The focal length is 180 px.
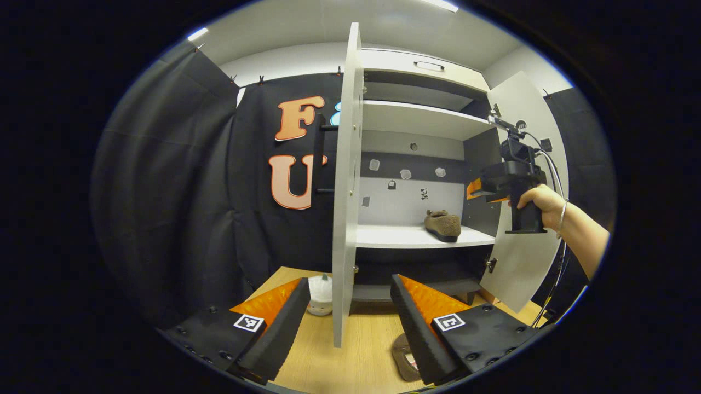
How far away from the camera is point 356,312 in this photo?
50.8 cm

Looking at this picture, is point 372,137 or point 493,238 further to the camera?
point 372,137

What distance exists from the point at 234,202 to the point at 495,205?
122.4 centimetres

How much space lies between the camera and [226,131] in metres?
0.791

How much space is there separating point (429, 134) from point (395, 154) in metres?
0.191

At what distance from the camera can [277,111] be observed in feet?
2.900

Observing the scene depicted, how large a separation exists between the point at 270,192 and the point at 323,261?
0.546 m

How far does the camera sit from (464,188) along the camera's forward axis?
0.703 meters

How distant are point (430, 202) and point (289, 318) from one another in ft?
2.492

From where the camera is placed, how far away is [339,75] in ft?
2.748

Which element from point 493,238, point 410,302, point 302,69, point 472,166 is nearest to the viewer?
point 410,302

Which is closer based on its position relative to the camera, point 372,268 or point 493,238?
point 493,238

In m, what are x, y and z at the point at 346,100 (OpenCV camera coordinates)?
(-0.004, -0.135, 0.182)

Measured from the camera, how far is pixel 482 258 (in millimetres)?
484

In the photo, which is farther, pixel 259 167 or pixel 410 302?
pixel 259 167

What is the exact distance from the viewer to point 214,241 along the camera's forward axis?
0.716 m

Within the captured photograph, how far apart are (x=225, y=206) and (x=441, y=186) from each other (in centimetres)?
111.9

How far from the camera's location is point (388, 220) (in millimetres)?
748

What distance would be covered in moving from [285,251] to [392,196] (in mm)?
722

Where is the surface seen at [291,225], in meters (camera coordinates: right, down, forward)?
(-0.332, 0.170, 0.945)

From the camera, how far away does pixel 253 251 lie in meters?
0.904

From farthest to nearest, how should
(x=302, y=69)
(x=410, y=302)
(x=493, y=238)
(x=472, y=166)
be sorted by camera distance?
(x=302, y=69) > (x=472, y=166) > (x=493, y=238) > (x=410, y=302)

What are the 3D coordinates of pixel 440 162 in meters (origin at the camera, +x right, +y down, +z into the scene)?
(0.406, -0.185, 0.703)
